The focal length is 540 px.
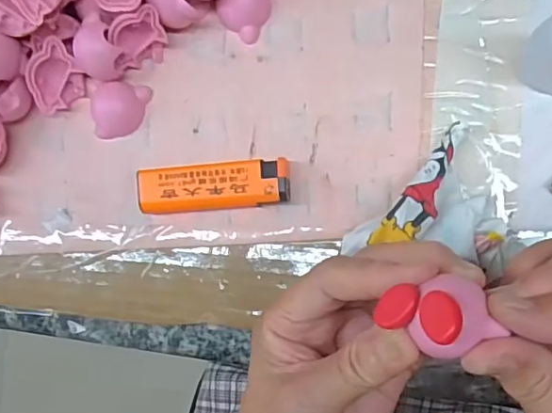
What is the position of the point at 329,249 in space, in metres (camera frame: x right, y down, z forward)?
(0.028, 0.024, 0.278)

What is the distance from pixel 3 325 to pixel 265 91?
207 mm

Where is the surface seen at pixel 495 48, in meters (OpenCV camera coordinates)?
(0.109, -0.076, 0.274)

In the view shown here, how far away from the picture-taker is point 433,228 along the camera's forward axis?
257mm

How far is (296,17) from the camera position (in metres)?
0.30

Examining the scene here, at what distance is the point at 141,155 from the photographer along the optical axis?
0.31m

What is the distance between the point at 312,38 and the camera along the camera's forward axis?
0.30 meters

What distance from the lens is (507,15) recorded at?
27.6 centimetres

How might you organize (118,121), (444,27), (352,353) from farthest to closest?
(118,121), (444,27), (352,353)

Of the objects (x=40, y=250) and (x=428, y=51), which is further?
(x=40, y=250)

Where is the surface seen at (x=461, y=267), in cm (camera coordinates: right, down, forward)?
(6.5, 2.2, 18.5)

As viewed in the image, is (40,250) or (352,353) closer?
(352,353)

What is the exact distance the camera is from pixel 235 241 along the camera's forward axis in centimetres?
29.0

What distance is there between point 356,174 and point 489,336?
130 millimetres

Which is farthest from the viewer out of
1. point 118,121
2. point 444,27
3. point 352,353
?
point 118,121

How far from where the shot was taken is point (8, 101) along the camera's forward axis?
0.31 meters

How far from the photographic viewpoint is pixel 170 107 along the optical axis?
1.022ft

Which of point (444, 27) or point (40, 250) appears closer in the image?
point (444, 27)

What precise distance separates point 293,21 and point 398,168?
97 mm

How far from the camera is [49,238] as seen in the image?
0.31 meters

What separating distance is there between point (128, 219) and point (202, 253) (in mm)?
46

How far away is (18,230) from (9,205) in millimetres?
17

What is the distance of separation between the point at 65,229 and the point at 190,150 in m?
0.09
